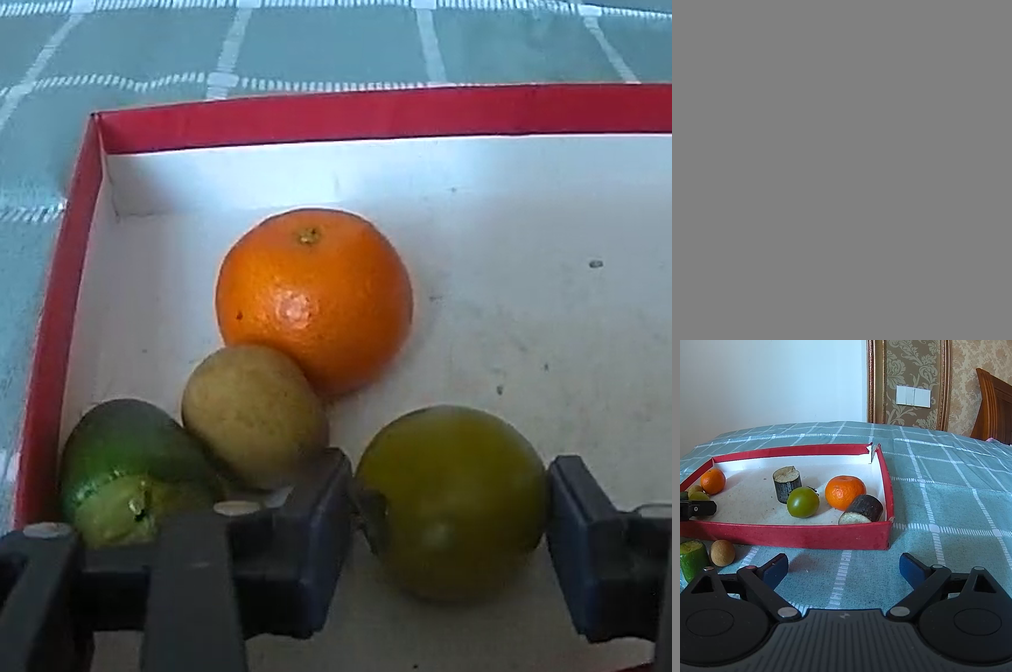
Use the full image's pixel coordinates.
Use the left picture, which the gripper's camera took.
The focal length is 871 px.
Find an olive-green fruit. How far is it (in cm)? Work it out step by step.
Pixel: (449, 502)
Endpoints: (366, 522), (546, 486)
Size in the image = √((546 − 366)² + (522 − 486)²) = 184 px
True size ≈ 3.0 cm
Depth = focal length × true size / size in the image = 871 × 3.0 / 184 = 14.2 cm
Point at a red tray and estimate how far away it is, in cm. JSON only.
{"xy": [511, 101], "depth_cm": 27.2}
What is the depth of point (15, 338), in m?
0.203
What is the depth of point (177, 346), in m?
0.204
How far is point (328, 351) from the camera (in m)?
0.179
